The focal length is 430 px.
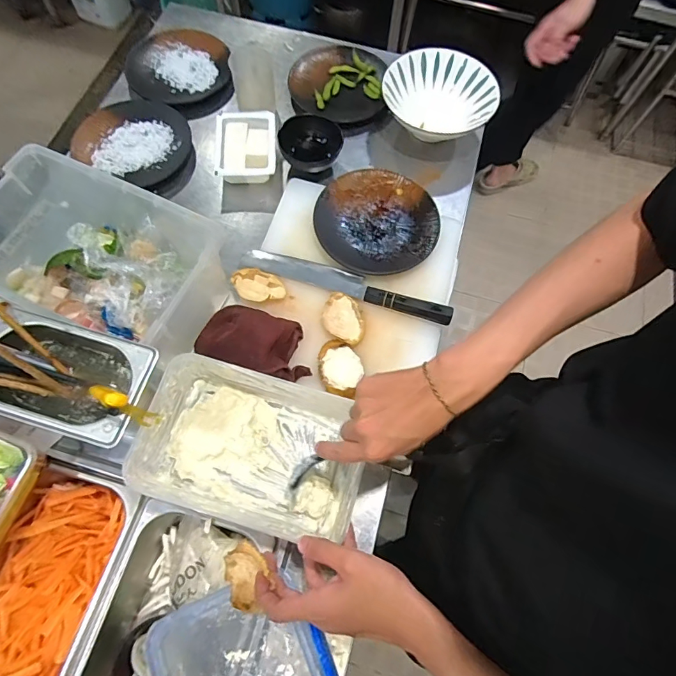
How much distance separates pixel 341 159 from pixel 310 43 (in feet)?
0.92

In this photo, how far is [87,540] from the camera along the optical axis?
0.58m

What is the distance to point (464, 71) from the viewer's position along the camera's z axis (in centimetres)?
76.8

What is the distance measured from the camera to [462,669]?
350mm

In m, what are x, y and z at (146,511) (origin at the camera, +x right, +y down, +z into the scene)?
(-0.237, 0.215, 0.538)

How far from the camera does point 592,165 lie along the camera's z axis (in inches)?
71.30

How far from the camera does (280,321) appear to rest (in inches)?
23.97

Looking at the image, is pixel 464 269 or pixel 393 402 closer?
pixel 393 402

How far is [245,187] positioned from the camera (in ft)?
2.41

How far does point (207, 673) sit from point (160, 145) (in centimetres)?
76.3

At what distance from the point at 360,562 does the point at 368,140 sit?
687 millimetres

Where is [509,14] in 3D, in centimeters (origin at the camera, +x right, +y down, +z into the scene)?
(60.3, -113.7, 152.5)

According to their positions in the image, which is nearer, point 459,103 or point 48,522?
point 48,522

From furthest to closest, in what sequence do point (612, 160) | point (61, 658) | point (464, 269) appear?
1. point (612, 160)
2. point (464, 269)
3. point (61, 658)

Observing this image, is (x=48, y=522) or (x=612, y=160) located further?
(x=612, y=160)

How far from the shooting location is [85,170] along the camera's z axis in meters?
0.56

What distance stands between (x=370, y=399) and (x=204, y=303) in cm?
35.6

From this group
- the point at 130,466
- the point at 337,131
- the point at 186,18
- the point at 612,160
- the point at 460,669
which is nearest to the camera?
the point at 460,669

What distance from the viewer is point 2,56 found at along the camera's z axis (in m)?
1.89

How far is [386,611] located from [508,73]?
2.00 m

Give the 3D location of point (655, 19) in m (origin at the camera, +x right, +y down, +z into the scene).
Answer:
(1.012, -1.014, 1.382)

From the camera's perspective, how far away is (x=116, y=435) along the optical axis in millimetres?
422

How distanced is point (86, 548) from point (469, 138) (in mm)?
876
